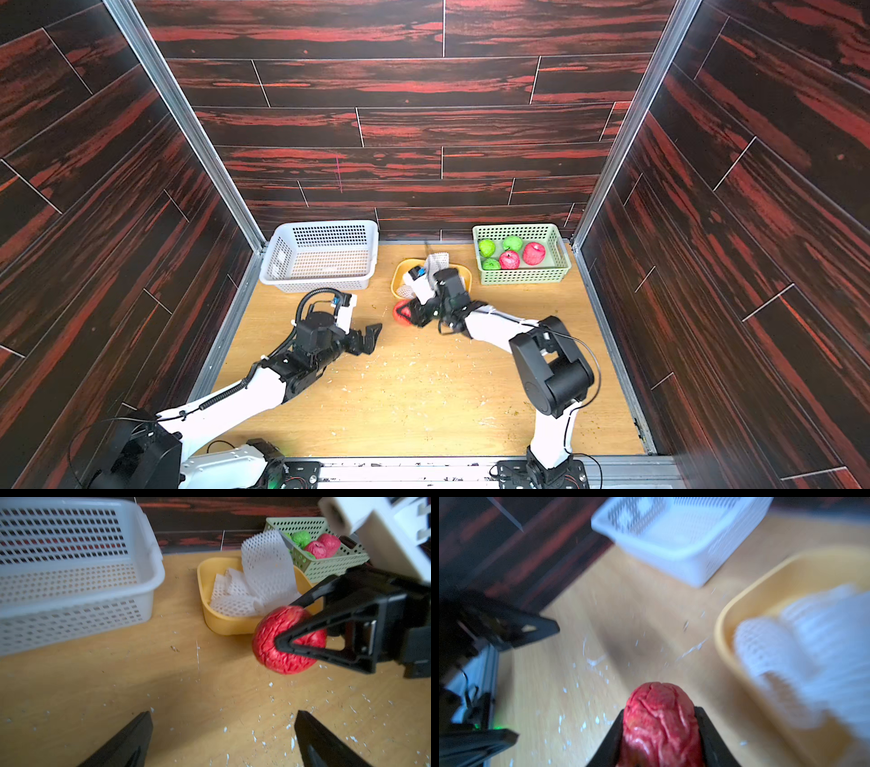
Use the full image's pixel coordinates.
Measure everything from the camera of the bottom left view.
measured fingertip distance to the yellow tray at (223, 625) - 0.18 m
Up/down (gripper camera) from the gripper axis to the white perforated basket at (151, 586) - Up
side shift to align with the bare red apple at (270, 646) - 0.05 m right
gripper lateral delta to the white perforated basket at (151, 586) - 0.09 m left
